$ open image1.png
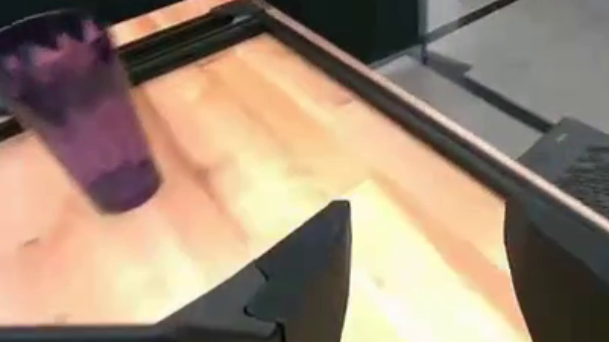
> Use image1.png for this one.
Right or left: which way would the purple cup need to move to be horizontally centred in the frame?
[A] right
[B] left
A
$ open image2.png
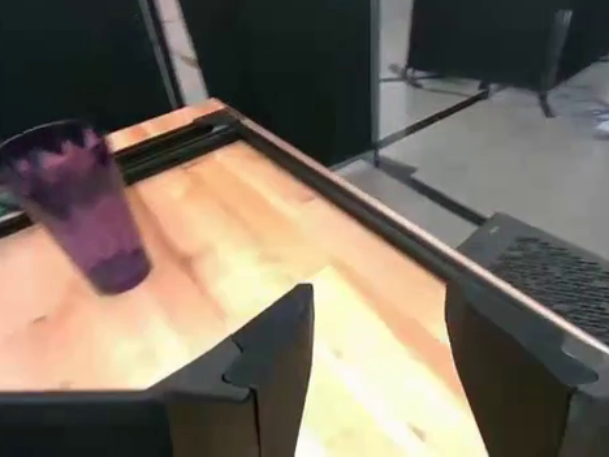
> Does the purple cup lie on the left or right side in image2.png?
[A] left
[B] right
A
